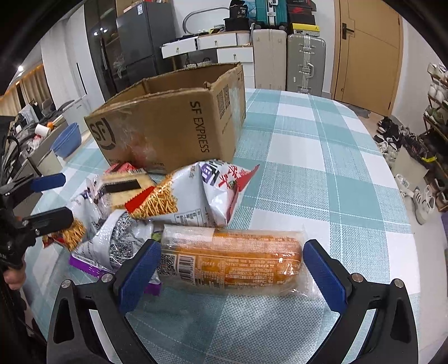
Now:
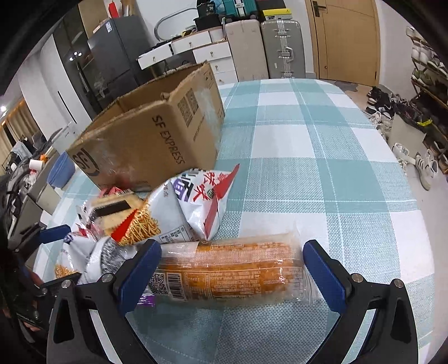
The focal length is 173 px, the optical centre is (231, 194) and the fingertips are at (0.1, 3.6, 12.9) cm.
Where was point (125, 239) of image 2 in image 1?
[138, 211]
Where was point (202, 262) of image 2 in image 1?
[218, 247]
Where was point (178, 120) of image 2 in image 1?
[214, 111]
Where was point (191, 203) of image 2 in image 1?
[216, 188]
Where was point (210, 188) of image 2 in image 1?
[232, 179]
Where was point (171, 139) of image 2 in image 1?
[202, 127]
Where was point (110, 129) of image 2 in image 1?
[141, 104]
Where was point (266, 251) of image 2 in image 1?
[281, 244]
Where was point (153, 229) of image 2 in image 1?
[171, 207]
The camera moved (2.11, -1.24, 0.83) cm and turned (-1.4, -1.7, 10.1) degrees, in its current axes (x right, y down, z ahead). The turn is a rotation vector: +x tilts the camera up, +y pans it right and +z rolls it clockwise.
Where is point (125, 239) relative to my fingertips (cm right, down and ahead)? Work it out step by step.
Same point in image 1: (138, 211)
Lens distortion: too large to triangulate
Depth by eye ≈ 11.6 cm
Right of the camera ≈ -8.6 cm
Down from the camera ≈ 3.6 cm
From the fingertips = (right, down, depth) - fingertips = (-8.6, 3.6, 11.6) - (0.1, 3.6, 12.9) = (-8.7, 0.0, -1.3) cm
Between the fingers? no
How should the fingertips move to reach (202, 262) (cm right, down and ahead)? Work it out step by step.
Same point in image 1: (218, 247)
Lens distortion: too large to triangulate
Depth by eye ≈ 11.4 cm
Right of the camera ≈ -2.1 cm
Down from the camera ≈ 4.8 cm
From the fingertips = (right, down, depth) - fingertips = (-2.1, 4.8, 11.4) - (0.1, 3.6, 12.9) = (-2.2, 1.2, -1.5) cm
Between the fingers? maybe
